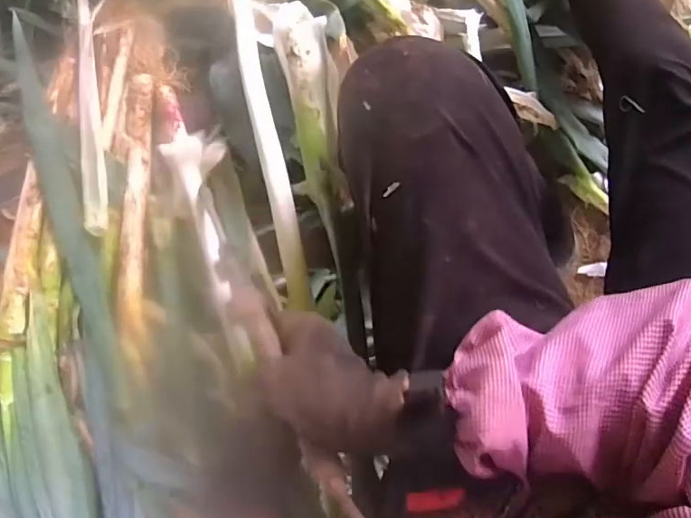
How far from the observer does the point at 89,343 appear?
20.56 inches

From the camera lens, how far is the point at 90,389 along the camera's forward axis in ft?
1.73

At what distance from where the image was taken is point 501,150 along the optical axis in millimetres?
381

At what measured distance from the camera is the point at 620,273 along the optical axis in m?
0.45

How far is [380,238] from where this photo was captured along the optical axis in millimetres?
383

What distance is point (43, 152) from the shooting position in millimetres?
494

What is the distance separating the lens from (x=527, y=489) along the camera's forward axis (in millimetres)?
318

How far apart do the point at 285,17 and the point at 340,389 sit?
1.134 feet

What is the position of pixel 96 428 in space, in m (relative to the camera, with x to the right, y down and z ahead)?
(-0.260, 0.183, 0.529)

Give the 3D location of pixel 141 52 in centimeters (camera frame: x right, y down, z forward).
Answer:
(-20.4, -22.2, 52.8)

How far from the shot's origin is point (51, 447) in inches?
19.25

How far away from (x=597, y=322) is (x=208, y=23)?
1.559ft

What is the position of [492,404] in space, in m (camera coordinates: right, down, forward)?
(0.086, 0.079, 0.299)

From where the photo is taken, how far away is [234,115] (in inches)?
20.10
